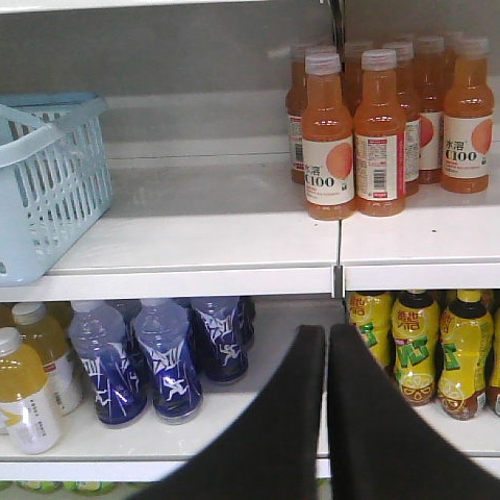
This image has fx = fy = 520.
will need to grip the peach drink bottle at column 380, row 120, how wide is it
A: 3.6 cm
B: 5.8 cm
B

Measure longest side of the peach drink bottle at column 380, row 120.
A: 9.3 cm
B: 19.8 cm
B

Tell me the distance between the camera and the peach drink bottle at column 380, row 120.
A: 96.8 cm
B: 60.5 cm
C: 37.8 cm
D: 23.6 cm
B

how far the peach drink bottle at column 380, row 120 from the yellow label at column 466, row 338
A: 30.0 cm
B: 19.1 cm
A

